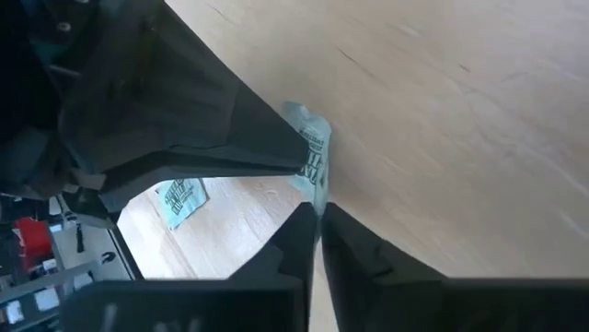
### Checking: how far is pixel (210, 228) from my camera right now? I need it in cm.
That's 18.8 cm.

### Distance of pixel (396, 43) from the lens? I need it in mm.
About 95 mm.

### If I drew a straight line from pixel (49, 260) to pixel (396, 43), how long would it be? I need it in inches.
Somewhere around 132.1 in.

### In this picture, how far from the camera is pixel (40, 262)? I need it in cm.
Roughly 249.7 cm from the viewpoint.

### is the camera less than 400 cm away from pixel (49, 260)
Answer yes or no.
Yes.

